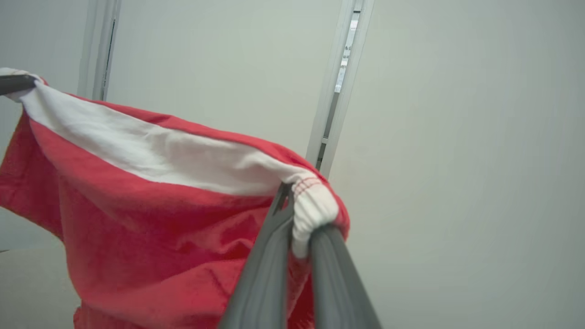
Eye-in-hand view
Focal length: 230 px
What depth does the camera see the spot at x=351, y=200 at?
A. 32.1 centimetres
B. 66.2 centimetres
B
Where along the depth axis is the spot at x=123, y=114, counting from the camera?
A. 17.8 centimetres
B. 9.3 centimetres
A
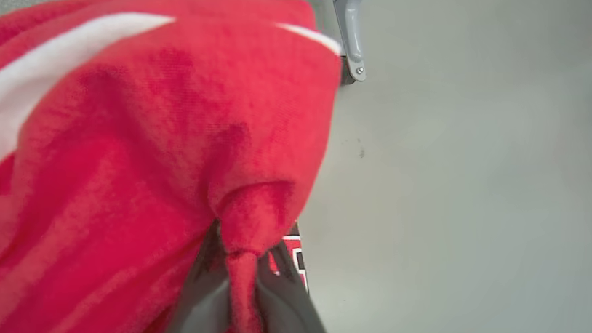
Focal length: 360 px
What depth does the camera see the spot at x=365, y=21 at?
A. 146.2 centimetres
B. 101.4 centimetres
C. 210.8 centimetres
B
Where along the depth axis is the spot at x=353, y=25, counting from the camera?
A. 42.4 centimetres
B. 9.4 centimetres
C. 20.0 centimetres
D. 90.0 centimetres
D
